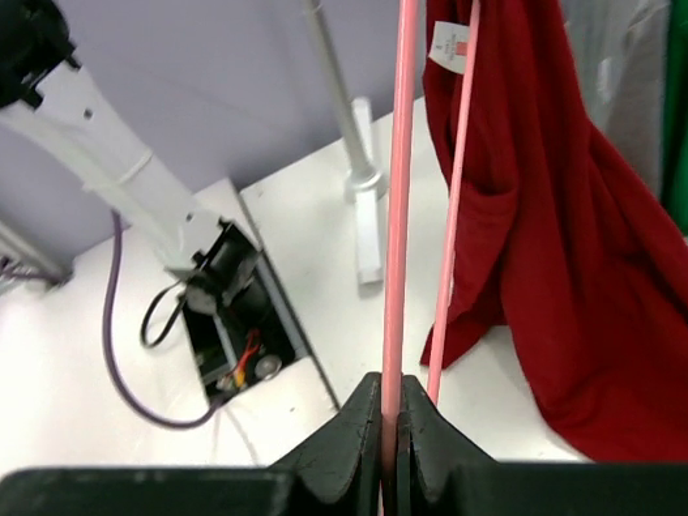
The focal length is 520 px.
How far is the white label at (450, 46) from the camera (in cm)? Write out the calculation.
True size ≈ 1.8 cm
Edges: (432, 43), (465, 50)
Apparent size = √((465 - 432)² + (50 - 43)²) = 34 px
Distance = focal length × true size / apparent size = 520 × 1.8 / 34 = 27.5 cm
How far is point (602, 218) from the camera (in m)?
0.397
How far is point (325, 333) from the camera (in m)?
0.614
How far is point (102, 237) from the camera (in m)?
0.808
